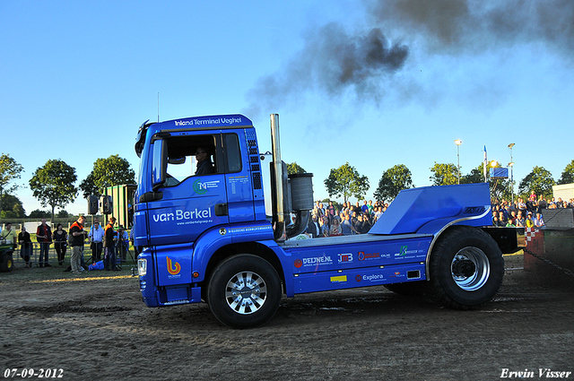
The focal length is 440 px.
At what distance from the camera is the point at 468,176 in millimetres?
70250

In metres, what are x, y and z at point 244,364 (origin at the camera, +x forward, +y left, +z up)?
(4.50, 0.44, -1.80)

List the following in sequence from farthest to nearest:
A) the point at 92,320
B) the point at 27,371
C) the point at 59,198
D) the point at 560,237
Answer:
the point at 59,198
the point at 560,237
the point at 92,320
the point at 27,371

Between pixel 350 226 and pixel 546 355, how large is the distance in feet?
32.3

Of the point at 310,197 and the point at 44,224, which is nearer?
the point at 310,197

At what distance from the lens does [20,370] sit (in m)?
4.49

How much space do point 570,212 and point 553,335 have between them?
196 inches

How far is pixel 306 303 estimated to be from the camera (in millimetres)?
7855

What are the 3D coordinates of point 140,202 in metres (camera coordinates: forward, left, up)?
(5.97, 2.01, -0.16)

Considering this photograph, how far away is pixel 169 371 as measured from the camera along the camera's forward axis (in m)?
4.36

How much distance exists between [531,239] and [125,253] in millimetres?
14421

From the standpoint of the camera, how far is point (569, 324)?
18.5ft

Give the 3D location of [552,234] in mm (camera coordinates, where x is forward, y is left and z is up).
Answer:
(9133, -5555, -921)

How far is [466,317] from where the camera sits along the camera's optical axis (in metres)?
6.27

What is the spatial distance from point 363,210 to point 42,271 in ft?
40.3

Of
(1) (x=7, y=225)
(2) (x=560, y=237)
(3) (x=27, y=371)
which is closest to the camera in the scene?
(3) (x=27, y=371)

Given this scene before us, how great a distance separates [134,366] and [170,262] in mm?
1599

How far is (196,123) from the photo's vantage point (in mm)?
6246

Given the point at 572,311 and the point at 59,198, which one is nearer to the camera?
the point at 572,311

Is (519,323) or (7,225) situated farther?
(7,225)

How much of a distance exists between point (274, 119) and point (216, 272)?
2393 mm

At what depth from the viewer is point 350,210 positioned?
1580cm

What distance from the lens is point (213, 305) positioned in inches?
232
